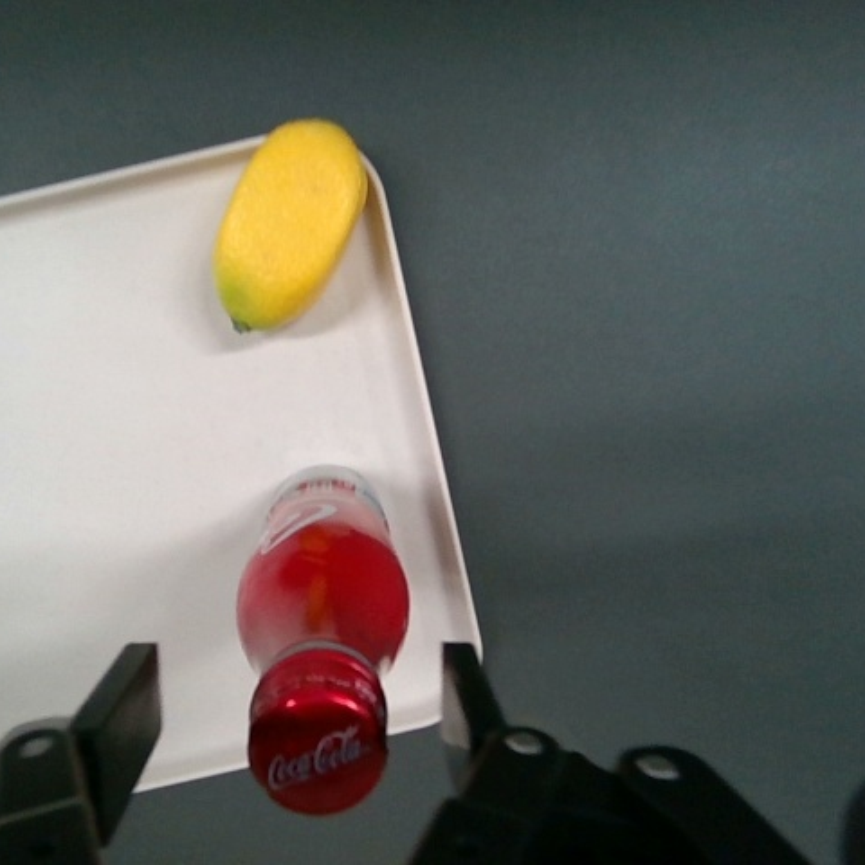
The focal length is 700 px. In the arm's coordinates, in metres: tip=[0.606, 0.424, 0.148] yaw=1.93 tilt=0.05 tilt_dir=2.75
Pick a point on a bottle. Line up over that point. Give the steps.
Bottle: pixel (323, 599)
Where the gripper would land: (290, 672)
Gap right in the picture: about 0.008 m
Gap up in the picture: about 0.005 m
Picture right, in the arm's axes = (cos(yaw), sin(yaw)) = (cos(1.93), sin(1.93)) = (-0.352, 0.936)
Picture up, in the arm's axes = (-sin(yaw), cos(yaw)) = (-0.936, -0.352)
Move = gap right * picture right + gap up * picture up = 0.008 * (-0.352, 0.936) + 0.005 * (-0.936, -0.352) = (-0.007, 0.006) m
Target = tip + move = (0.606, 0.424) + (-0.007, 0.006) = (0.599, 0.430) m
Length of the move = sqrt((-0.007)^2 + 0.006^2) = 0.009 m
Lined up already (within 0.02 m)? 0.009 < 0.02, so yes
